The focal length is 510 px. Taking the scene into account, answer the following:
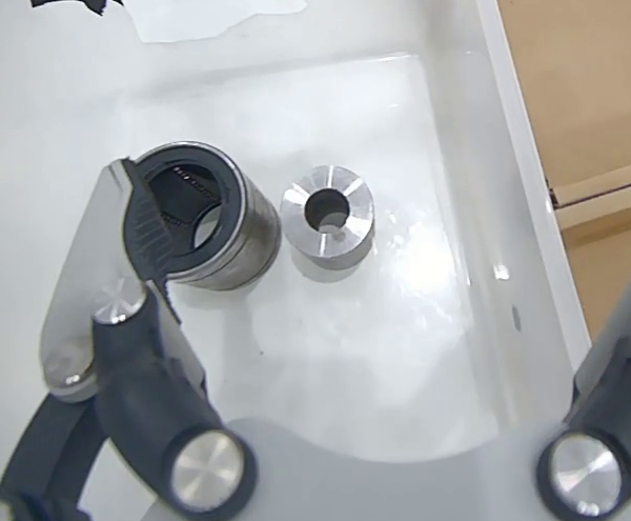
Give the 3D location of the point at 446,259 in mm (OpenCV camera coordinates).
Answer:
(61, 1, 251)

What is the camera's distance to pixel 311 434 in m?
0.252

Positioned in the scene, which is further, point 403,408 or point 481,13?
point 403,408

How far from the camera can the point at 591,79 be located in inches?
9.74

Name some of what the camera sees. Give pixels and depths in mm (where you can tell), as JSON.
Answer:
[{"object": "metal bushing", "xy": [330, 221], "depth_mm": 224}, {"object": "steel ring", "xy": [225, 235]}, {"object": "clear bin", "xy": [520, 116]}, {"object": "plastic bin", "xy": [500, 57], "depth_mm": 161}]

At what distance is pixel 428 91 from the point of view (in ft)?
0.848

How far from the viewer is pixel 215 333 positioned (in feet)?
0.863

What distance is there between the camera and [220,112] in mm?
277

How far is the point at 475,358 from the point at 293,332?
0.282 feet

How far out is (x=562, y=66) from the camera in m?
0.251

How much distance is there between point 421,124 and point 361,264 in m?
0.079

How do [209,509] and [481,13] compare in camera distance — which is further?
[481,13]

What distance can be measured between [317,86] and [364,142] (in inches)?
1.66

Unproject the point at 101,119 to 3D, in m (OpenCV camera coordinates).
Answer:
(-0.116, -0.075, 0.283)

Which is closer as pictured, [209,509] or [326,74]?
[209,509]

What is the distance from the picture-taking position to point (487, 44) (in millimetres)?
163

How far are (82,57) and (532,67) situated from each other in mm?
232

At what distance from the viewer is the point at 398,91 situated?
26.3 cm
